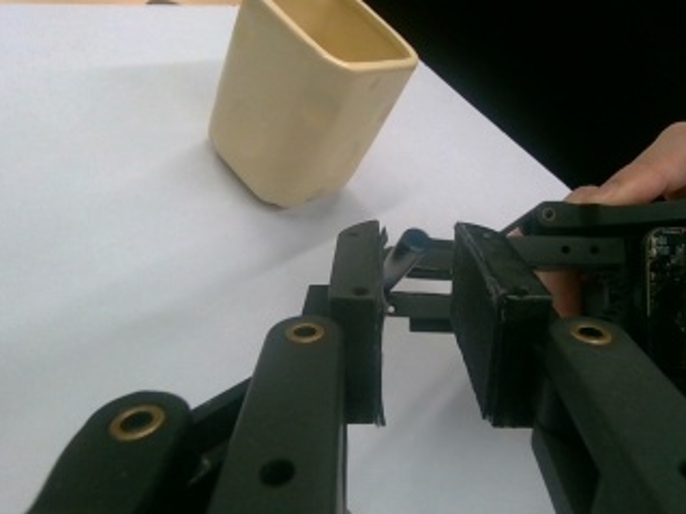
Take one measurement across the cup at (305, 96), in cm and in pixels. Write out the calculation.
Physical size ≈ 9.5 cm
Edges: (228, 55), (375, 135)
Size in the image = √((375 - 228)² + (135 - 55)²) = 167 px
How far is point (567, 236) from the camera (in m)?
0.17
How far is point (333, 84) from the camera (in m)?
0.23
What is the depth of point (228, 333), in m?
0.24
